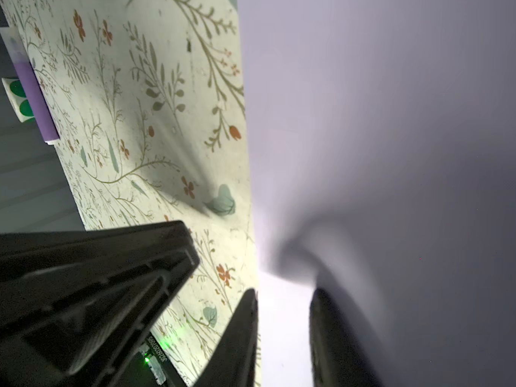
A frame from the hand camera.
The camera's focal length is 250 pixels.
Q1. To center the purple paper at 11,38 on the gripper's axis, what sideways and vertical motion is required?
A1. left by 319 mm / up by 73 mm

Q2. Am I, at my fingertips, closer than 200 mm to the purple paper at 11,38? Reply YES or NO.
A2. NO

